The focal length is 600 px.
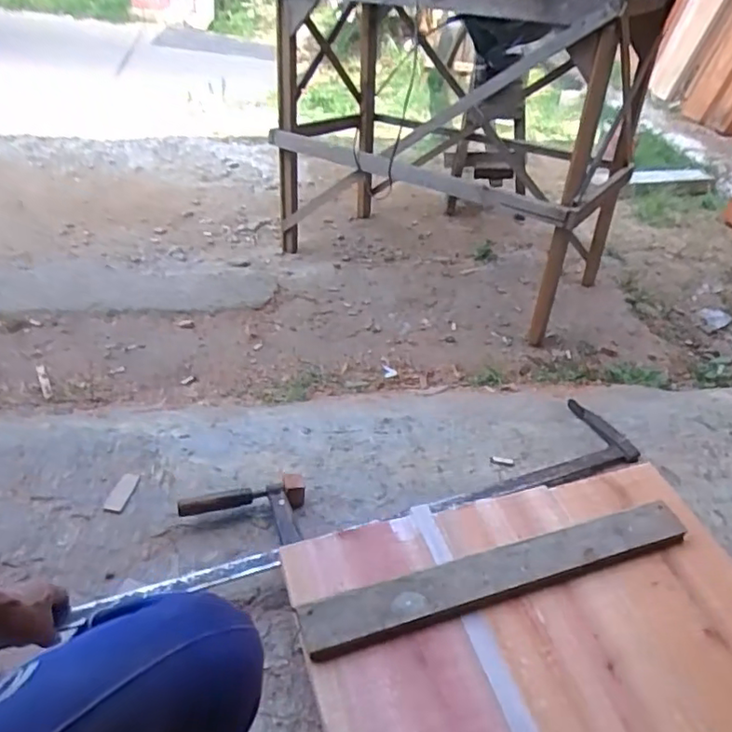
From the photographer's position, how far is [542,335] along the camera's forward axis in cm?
163.7

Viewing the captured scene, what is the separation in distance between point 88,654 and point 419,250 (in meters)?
1.763

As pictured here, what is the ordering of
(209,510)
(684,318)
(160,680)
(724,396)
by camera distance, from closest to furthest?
(160,680) → (209,510) → (724,396) → (684,318)

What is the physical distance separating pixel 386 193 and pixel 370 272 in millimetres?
432

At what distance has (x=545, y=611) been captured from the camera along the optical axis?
783 millimetres

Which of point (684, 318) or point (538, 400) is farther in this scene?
point (684, 318)

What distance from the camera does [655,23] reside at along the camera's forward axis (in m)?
1.591

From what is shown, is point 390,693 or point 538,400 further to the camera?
point 538,400

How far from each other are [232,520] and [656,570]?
637 mm

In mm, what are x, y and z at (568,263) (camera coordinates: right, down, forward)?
(665, -338, 1981)

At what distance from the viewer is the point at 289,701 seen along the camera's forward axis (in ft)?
2.535

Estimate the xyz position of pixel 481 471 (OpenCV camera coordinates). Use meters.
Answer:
(0.209, 0.192, 1.096)

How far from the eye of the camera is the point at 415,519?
34.33 inches

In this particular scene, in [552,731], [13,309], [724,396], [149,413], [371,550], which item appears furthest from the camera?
[13,309]

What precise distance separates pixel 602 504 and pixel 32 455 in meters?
0.948

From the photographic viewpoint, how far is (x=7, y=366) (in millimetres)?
1384

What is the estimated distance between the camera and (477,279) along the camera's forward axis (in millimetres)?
1896

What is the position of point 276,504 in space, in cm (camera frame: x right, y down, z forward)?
(-14.1, 21.8, 94.9)

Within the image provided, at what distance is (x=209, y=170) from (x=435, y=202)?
931mm

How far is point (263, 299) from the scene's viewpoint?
162.2 centimetres

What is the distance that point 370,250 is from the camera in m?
2.028

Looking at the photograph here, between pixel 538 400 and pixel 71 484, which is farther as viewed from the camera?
pixel 538 400

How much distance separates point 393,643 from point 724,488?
74.5cm
